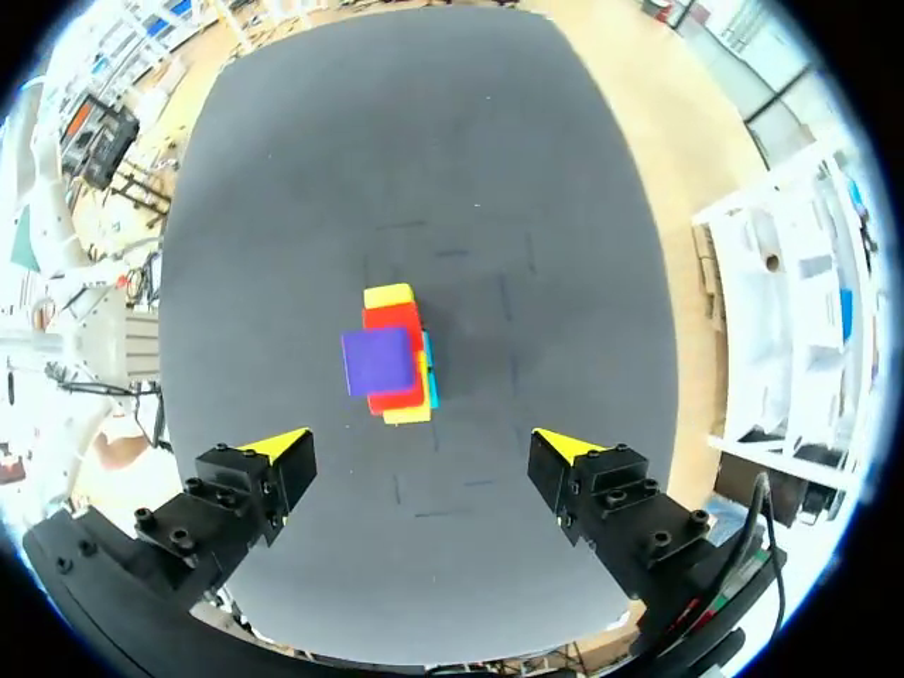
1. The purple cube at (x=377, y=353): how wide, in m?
0.03
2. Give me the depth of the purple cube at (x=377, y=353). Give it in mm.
139
